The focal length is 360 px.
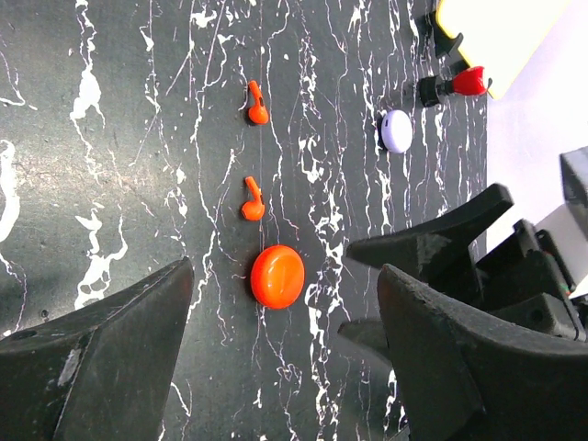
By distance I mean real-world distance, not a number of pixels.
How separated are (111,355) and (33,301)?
0.130 metres

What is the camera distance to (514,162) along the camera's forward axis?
0.709 meters

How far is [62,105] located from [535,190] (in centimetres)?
77.7

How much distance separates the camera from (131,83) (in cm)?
21.2

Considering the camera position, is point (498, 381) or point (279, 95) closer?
point (498, 381)

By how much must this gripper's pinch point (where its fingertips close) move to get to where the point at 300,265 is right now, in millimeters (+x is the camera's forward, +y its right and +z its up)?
(139, 13, -15)

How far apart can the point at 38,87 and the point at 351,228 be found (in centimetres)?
28.3

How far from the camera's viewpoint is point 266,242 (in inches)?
11.43

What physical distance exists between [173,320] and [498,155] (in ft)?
2.560

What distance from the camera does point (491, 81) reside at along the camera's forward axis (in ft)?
1.949

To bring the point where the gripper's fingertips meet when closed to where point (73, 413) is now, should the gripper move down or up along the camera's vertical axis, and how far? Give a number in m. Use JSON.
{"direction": "down", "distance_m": 0.018}

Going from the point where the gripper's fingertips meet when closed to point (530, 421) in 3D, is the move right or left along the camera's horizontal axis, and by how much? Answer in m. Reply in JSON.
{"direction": "right", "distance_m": 0.042}

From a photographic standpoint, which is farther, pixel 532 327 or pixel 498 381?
pixel 532 327

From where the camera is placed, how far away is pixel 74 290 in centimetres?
19.1

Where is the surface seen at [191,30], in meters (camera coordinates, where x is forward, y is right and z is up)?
(0.240, -0.064, 0.129)

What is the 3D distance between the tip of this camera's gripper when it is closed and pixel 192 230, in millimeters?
112

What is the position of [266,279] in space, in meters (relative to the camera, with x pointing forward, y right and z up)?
(0.264, -0.015, -0.042)

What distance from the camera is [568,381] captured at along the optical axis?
1.92 inches

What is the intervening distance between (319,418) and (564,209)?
26.9 centimetres

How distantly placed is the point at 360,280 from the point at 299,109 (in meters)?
0.190

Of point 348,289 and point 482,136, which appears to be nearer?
point 348,289

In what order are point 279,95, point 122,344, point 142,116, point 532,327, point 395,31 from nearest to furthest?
1. point 122,344
2. point 532,327
3. point 142,116
4. point 279,95
5. point 395,31

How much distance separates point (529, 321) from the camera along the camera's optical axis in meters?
0.181

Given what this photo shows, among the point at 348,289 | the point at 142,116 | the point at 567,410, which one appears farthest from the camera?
the point at 348,289

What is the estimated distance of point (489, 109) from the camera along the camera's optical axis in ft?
2.337

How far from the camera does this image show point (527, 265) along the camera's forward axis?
21.4 cm

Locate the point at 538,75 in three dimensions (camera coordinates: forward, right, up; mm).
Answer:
(681, 481, 282)
